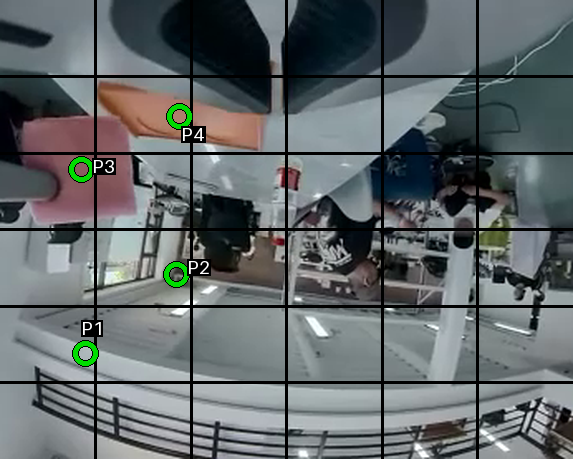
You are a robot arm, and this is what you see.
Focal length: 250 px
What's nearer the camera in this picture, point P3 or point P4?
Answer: point P3
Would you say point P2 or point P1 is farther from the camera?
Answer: point P2
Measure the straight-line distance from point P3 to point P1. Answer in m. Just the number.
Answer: 3.23
